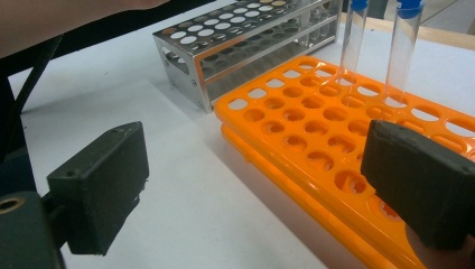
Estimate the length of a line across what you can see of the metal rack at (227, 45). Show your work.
Physical size ≈ 25.7 cm
Edges: (169, 77), (339, 13)
Size in pixels = √((339 - 169)² + (77 - 13)²) = 182 px
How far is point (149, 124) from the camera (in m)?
0.29
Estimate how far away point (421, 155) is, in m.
0.07
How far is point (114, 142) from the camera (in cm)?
7.5
